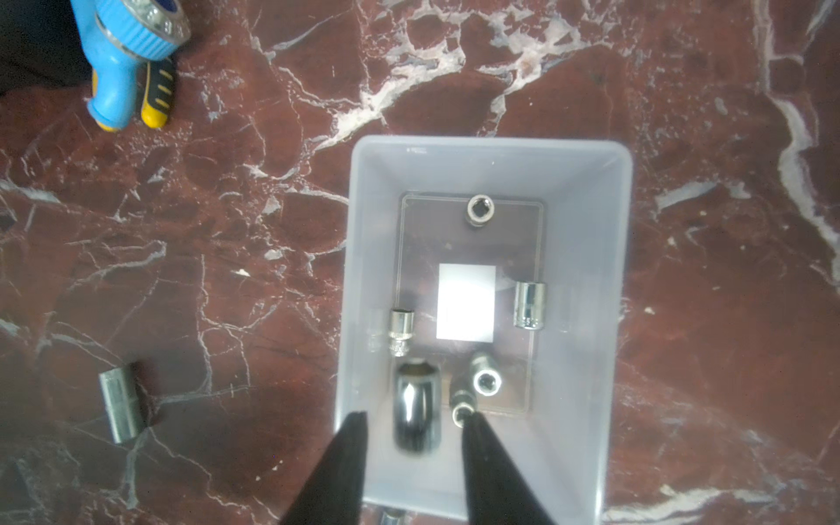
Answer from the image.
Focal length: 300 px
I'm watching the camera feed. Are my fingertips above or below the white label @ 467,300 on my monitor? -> Below
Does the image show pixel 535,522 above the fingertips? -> No
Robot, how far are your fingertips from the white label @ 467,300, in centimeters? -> About 10.3 cm
